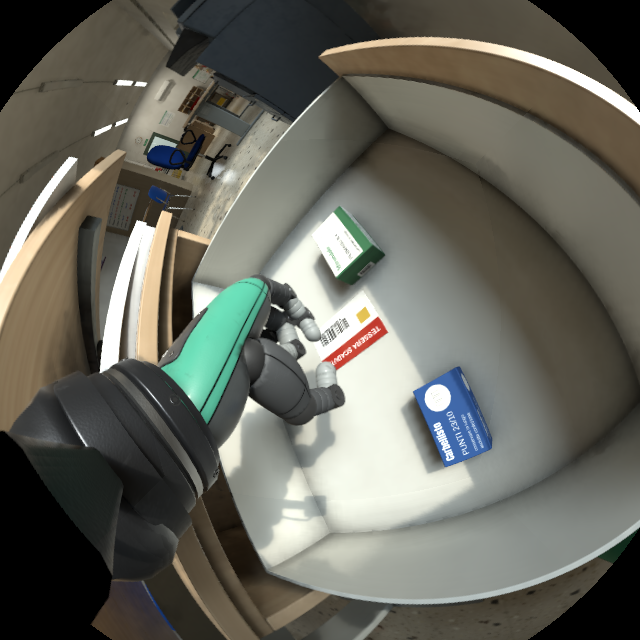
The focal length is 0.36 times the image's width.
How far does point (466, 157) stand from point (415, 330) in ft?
0.58

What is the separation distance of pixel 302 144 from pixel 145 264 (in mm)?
238

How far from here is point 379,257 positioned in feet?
0.72

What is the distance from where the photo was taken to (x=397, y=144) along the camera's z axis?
22.2cm

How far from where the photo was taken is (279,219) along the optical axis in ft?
1.02

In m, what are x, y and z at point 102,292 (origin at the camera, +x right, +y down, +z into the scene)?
(-3.738, -0.473, 2.676)

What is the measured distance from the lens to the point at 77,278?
23.8cm

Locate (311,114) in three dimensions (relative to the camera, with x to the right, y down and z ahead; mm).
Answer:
(-10, -241, 194)

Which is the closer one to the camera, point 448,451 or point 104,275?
point 448,451

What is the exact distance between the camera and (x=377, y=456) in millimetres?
195

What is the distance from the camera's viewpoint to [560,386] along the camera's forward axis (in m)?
0.10

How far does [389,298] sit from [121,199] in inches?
214.43

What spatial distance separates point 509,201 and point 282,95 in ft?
3.67

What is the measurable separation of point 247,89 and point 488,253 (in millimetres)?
1167

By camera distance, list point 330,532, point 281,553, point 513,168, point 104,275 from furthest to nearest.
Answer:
point 104,275 > point 330,532 > point 281,553 > point 513,168

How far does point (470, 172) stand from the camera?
0.16 metres

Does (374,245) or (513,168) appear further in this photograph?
(374,245)

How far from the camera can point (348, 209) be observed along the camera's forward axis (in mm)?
264

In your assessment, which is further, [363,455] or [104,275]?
[104,275]

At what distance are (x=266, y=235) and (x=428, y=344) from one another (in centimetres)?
27.0

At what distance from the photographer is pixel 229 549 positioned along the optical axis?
217 millimetres

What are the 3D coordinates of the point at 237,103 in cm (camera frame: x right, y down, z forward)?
(-210.9, -553.6, 374.2)

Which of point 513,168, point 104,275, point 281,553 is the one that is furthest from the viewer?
point 104,275
